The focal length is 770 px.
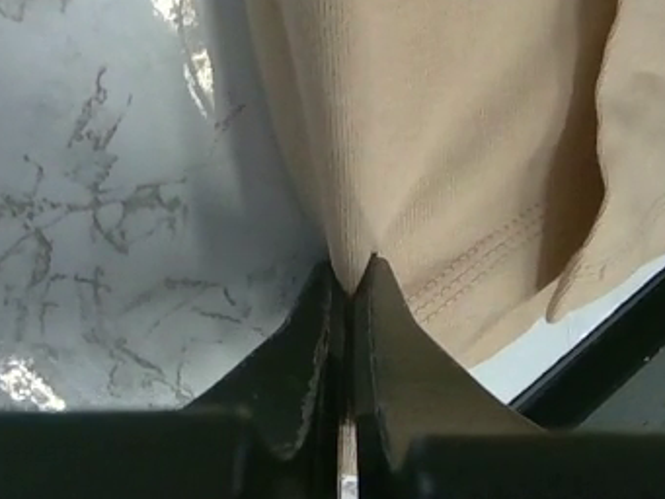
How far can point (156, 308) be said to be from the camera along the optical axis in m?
0.134

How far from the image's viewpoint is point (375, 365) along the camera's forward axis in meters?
0.095

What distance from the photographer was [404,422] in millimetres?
77

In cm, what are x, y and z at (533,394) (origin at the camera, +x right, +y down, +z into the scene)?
(6.0, 4.3, 23.2)

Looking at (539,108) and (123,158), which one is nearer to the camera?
(123,158)

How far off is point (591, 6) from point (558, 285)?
0.070 meters

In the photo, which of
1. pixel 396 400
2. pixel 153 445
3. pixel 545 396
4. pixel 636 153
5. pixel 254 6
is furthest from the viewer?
pixel 545 396

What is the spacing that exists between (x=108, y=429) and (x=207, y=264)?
10.1 centimetres

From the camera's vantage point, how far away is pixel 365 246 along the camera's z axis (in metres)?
0.140

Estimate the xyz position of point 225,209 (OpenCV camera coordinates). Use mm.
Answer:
(-18, -7, 131)

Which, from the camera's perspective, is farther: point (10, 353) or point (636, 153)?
point (636, 153)

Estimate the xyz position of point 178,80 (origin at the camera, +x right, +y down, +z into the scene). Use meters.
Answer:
(-0.023, -0.025, 0.114)

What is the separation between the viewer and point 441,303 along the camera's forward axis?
0.171 m

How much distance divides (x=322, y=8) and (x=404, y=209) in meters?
0.049

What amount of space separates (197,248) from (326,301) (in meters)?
0.026

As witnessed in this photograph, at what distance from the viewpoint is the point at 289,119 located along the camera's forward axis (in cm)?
12.6

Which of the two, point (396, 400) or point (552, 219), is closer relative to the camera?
point (396, 400)

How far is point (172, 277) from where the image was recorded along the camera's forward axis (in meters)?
0.132

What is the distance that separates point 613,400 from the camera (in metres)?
0.262

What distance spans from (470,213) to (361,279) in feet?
0.134

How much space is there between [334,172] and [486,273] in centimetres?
6.0

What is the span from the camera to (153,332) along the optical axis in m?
0.136

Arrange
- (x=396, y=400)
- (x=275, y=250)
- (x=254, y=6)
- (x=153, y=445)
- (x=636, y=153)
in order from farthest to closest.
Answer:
(x=636, y=153) → (x=275, y=250) → (x=254, y=6) → (x=396, y=400) → (x=153, y=445)
